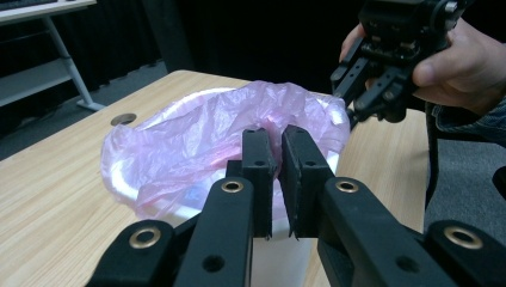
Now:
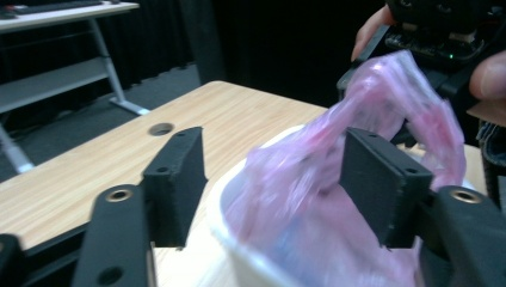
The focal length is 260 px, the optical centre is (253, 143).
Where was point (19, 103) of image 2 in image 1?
out of view
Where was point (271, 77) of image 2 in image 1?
[239, 66]
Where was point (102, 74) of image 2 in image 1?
[64, 76]
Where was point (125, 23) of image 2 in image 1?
[85, 21]
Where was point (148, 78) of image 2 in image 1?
[116, 78]
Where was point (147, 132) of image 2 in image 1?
[110, 123]
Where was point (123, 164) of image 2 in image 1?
[85, 155]
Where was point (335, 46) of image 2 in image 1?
[297, 30]
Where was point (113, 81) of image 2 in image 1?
[78, 83]
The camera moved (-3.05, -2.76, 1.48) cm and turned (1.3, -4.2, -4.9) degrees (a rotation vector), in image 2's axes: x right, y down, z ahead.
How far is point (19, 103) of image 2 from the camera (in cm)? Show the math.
Same point in image 1: out of view, so can't triangulate
Depth ≈ 157.4 cm
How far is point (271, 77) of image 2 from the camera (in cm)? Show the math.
Same point in image 1: (239, 66)
Lens distortion: small
With the camera's turn undone = (239, 66) rotated by (-1.3, 4.2, 4.9) degrees = (264, 72)
Parallax in x = 264 - 271 = -7 px, too small to triangulate
Depth ≈ 128.3 cm
